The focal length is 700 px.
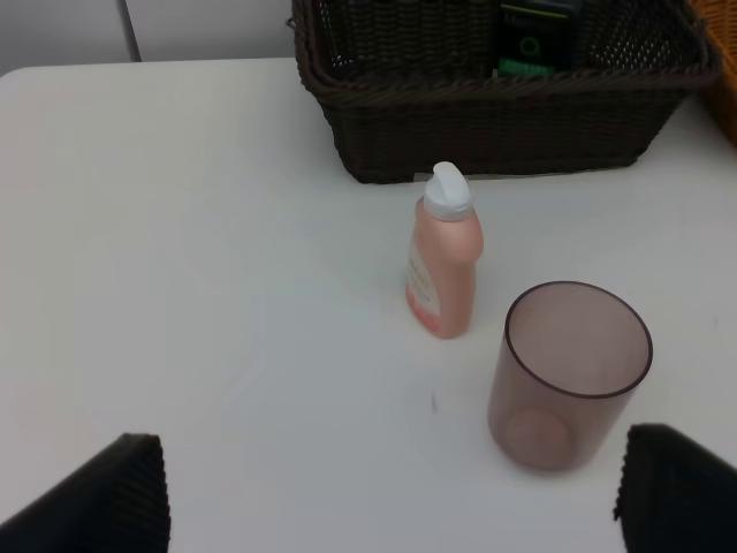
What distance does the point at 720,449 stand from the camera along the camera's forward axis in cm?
41.4

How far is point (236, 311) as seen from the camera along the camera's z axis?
0.477 meters

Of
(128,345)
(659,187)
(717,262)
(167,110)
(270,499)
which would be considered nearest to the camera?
(270,499)

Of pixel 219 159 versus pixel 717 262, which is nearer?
pixel 717 262

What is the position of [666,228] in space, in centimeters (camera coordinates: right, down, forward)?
(22.4, -3.3, 53.1)

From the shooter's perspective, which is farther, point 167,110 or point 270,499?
point 167,110

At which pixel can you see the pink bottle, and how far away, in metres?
(443, 271), 0.419 metres

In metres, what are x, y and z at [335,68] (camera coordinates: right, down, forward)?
(-0.029, -0.186, 0.638)

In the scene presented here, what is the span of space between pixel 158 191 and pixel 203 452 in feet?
0.757

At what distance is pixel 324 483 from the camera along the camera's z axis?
39.9 cm

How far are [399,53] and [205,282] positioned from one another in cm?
30.6

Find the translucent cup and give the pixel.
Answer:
(567,373)

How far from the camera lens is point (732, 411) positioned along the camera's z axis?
43.1 centimetres

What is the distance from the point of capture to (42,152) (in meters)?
0.582

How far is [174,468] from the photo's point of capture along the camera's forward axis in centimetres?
40.3

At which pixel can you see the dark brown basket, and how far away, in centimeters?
[495, 115], 50.0 centimeters

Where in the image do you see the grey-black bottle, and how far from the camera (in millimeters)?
(536, 39), 527 millimeters

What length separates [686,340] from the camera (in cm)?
46.5

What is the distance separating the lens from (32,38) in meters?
0.662

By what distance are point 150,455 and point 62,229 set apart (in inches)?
18.40

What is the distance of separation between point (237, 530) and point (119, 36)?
0.490 metres
